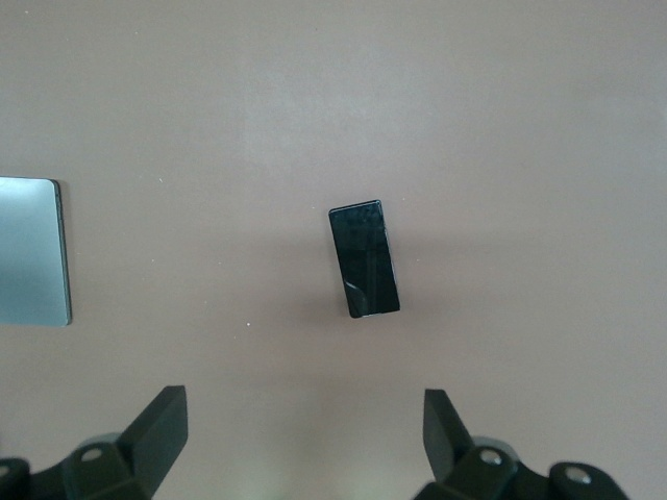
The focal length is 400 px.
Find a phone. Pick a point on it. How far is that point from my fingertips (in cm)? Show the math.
Where the fingertips would meet: pixel (309, 398), depth ≈ 16.4 cm
Phone: pixel (357, 224), depth ≈ 54.6 cm
Forward = object depth - fingertip depth = 54.6 - 16.4 = 38.2 cm
Right of the fingertips ≈ 4.0 cm
Down from the fingertips ≈ -9.6 cm
Straight-line distance = √(forward² + right² + down²) = √(38.2² + 4.0² + (-9.6)²) = 39.6 cm
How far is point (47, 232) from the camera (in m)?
0.561
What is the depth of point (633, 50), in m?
0.501
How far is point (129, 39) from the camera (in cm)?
51.5
